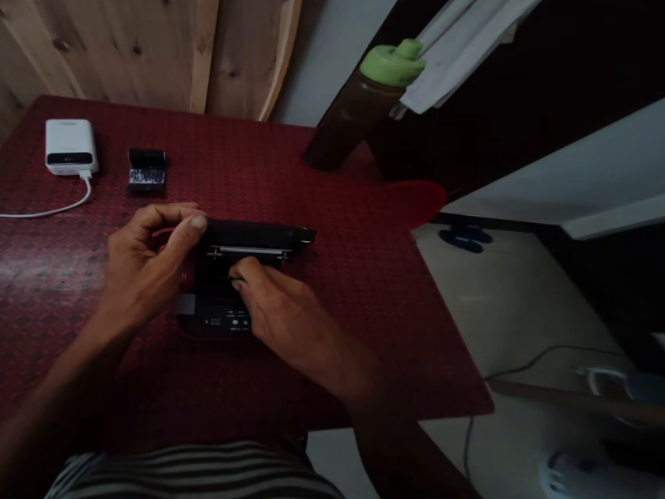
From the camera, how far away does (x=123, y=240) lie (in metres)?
0.15

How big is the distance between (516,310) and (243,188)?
1966mm

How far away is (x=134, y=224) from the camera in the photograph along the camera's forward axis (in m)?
0.16

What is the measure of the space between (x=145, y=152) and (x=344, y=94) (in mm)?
346

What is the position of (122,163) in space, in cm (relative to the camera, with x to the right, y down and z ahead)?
(-34.6, -19.8, 33.8)

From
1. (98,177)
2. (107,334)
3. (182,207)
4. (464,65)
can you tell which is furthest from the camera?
(464,65)

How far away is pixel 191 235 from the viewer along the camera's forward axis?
0.565ft

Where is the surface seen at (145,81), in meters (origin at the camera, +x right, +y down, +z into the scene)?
(-0.406, -0.513, 0.460)

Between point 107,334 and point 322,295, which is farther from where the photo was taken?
point 322,295

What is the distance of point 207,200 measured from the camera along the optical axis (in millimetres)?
381

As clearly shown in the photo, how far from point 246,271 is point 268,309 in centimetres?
4.4

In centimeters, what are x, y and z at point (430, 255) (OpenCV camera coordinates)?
(52.2, 4.4, 181.7)

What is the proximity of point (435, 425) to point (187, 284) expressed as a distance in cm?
142.1

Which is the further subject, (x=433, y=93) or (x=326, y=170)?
(x=433, y=93)

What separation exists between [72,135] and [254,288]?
45.1 centimetres

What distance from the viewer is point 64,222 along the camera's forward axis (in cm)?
25.2

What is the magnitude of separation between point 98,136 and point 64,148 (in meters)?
0.09

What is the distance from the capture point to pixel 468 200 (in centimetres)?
169.9

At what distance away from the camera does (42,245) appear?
22.5cm

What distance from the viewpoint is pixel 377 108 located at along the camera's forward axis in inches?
17.92

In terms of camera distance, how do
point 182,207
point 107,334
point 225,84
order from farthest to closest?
1. point 225,84
2. point 182,207
3. point 107,334

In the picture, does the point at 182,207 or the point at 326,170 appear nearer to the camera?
the point at 182,207

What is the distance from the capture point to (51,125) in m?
0.27
